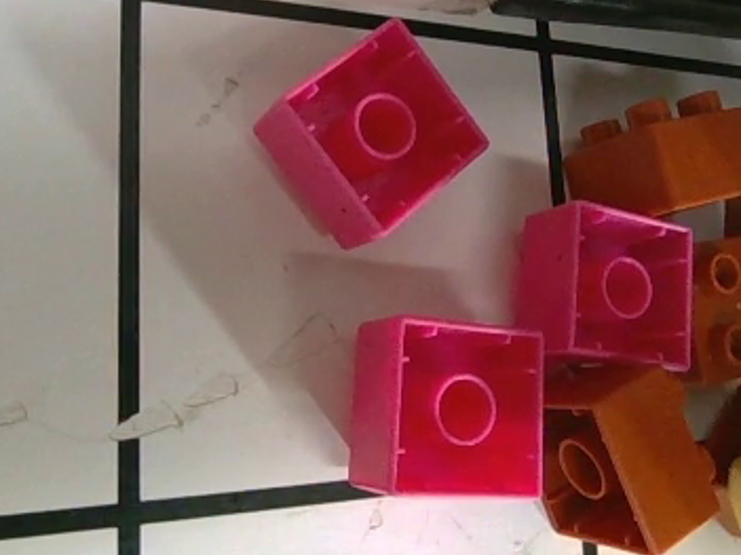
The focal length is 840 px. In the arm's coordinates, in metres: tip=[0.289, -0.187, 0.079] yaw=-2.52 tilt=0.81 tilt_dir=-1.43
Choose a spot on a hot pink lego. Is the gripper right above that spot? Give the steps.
Hot pink lego: pixel (606, 273)
Going straight down, the gripper lands at: (215, 475)
Offset right in the picture ≈ 0.075 m
Offset up in the picture ≈ 0.039 m
Picture right, in the arm's axes = (cos(yaw), sin(yaw)) = (cos(-2.52), sin(-2.52)) = (-0.813, -0.582)
Picture up, in the arm's axes = (-sin(yaw), cos(yaw)) = (0.582, -0.813)
Move = offset right · picture right + offset up · picture up = 0.075 · (-0.813, -0.582) + 0.039 · (0.582, -0.813) = (-0.038, -0.075) m
New position = tip + move = (0.289, -0.187) + (-0.038, -0.075) = (0.251, -0.262) m
Distance to move = √((-0.038)² + (-0.075)²) = 0.084 m
Lined up (within 0.02 m)? 0.084 ≥ 0.02, so no
